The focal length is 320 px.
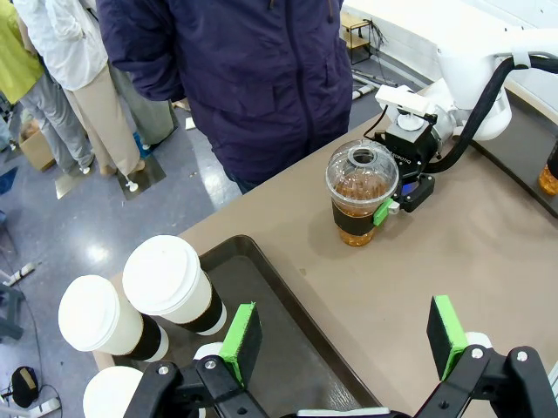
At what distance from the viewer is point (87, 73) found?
124.3 centimetres

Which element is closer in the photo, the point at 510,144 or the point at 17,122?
the point at 510,144

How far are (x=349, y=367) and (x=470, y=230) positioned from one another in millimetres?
308

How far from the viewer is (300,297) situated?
45.4 cm

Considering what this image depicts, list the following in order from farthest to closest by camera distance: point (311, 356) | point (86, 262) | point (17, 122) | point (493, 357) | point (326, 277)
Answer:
point (17, 122) > point (86, 262) > point (326, 277) > point (311, 356) > point (493, 357)

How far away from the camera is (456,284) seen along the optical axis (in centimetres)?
42.4

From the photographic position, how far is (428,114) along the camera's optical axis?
0.392 meters

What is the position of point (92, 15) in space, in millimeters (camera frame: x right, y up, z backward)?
(-908, 969, -1130)

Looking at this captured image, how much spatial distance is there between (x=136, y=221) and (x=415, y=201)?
1.620 metres

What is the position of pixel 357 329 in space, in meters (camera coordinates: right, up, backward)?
(0.111, -0.163, -0.415)

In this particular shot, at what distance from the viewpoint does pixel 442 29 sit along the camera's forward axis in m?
0.929

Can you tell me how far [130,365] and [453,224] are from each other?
1.879 feet

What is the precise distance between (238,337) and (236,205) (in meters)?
0.457

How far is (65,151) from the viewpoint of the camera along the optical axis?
195.3 cm

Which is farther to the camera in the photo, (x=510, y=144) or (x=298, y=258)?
(x=510, y=144)

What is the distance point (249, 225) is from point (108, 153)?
1613 millimetres

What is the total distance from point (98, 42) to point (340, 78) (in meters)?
1.286

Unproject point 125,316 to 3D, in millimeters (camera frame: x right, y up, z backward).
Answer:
(-177, -119, -323)

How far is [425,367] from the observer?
0.367 meters

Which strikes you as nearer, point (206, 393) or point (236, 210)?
point (206, 393)

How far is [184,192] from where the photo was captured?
175.0 cm

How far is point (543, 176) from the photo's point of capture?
47.2 cm

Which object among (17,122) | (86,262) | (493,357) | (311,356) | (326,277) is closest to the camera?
(493,357)
